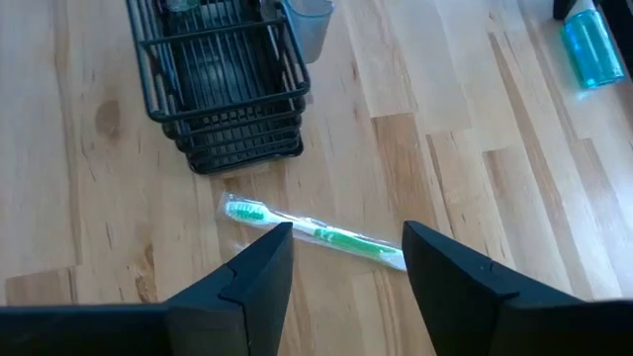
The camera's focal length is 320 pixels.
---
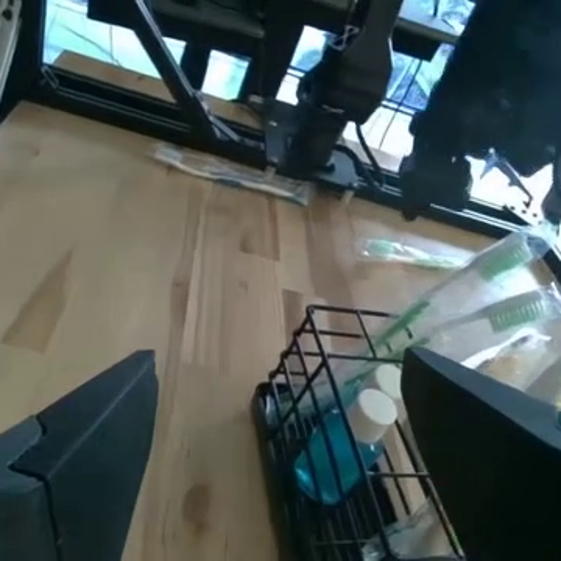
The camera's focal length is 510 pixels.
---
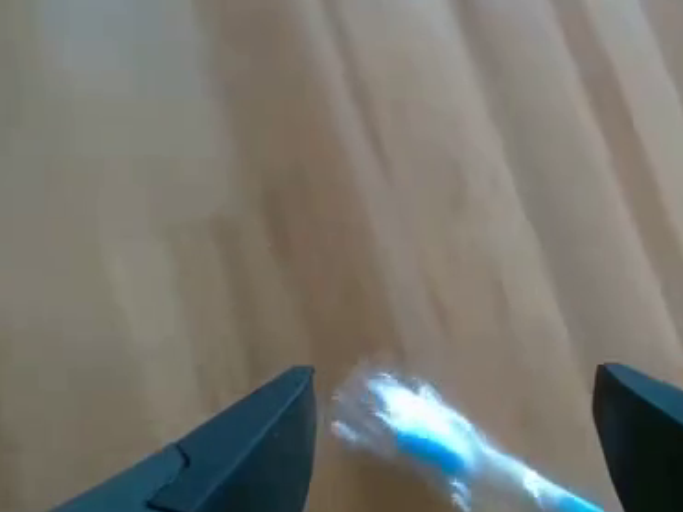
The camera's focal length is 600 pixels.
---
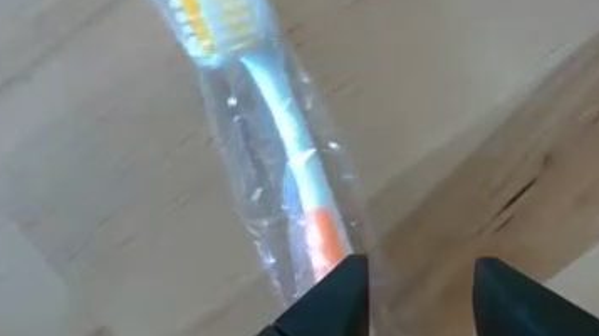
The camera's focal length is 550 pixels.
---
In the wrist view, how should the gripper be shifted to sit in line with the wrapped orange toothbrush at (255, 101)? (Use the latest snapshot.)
left 1.4 inches, up 1.3 inches

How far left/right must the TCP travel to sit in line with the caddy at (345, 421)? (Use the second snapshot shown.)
right 1.7 inches

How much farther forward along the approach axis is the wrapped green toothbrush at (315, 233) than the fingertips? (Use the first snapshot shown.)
4.2 inches

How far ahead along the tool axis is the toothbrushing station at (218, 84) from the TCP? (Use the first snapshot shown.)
6.3 inches

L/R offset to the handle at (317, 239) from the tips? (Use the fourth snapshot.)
left 0.9 inches

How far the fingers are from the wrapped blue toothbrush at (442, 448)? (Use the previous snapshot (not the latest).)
3.2 inches

